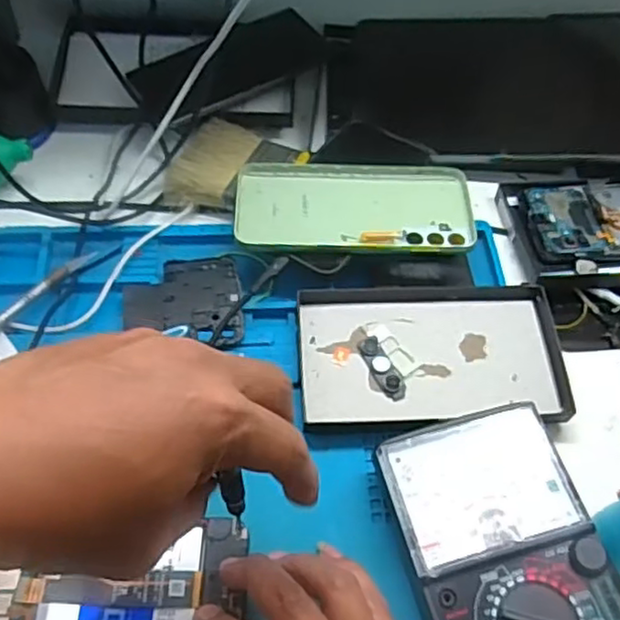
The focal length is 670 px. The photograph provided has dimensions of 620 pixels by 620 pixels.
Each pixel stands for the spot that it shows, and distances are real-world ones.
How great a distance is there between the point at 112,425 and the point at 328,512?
0.672ft

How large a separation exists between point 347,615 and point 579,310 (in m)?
0.286

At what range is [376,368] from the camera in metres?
0.432

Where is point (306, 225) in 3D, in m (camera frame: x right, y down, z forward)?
(-0.002, -0.059, 0.472)

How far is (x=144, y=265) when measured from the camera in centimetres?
48.1

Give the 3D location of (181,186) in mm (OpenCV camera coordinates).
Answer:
(-94, -91, 500)

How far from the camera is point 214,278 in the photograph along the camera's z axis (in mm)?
473

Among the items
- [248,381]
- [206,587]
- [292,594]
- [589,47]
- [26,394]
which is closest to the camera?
[26,394]

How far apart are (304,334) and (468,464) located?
13.9 centimetres

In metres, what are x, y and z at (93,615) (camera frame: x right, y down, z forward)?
(-0.112, 0.158, 0.348)

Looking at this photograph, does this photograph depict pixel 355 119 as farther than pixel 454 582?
Yes

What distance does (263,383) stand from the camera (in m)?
0.275

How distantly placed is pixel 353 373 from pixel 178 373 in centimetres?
21.1

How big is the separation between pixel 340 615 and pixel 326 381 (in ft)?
0.500

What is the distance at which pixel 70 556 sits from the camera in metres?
0.224

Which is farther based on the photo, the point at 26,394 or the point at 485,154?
the point at 485,154

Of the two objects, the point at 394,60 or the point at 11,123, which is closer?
the point at 11,123

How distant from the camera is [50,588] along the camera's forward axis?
1.157 ft

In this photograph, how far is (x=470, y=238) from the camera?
0.466 metres

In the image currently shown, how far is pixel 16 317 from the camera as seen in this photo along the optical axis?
1.462ft

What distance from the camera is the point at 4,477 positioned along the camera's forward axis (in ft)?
0.650

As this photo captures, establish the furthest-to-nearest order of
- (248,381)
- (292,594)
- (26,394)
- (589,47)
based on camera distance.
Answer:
(589,47) > (292,594) > (248,381) > (26,394)

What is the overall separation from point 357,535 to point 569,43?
1.537ft
